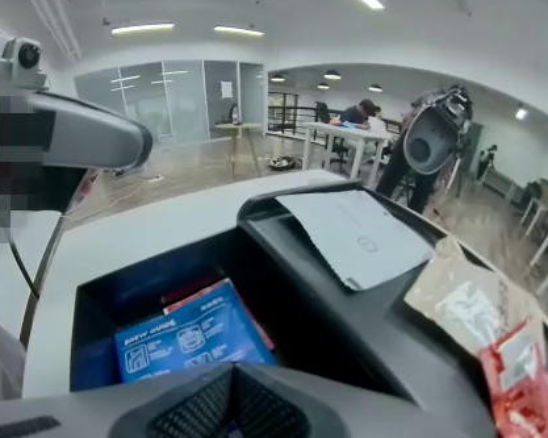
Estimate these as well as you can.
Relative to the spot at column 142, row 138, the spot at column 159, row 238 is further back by 14.7 cm.
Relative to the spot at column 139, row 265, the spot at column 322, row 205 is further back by 3.4 cm.
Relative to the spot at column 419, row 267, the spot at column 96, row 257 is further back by 7.4 cm.
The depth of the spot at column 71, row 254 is 18.3 cm.
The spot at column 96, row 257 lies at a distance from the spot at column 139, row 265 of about 15.5 cm.
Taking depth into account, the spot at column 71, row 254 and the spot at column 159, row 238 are 13.3 cm apart.
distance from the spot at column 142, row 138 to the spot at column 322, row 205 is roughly 11.6 cm
